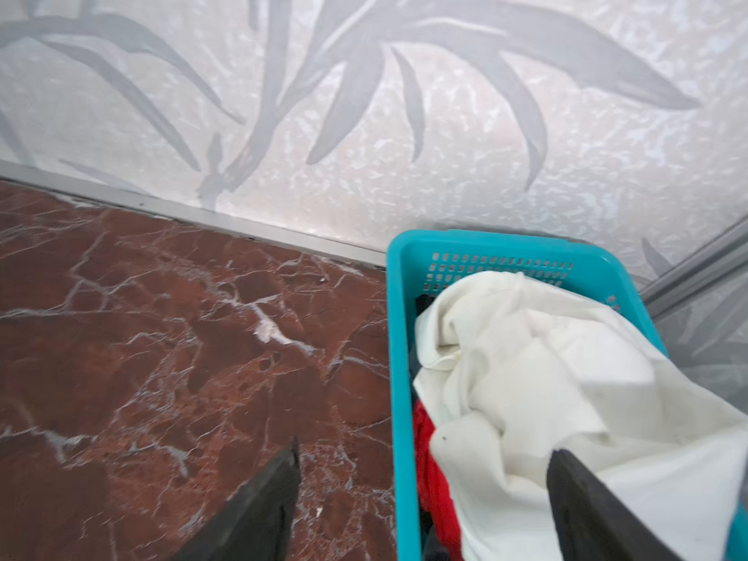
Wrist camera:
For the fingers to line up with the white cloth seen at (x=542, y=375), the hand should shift 68 mm to the right.
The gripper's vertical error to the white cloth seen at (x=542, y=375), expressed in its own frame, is 32 mm down.
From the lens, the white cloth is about 172 mm away.
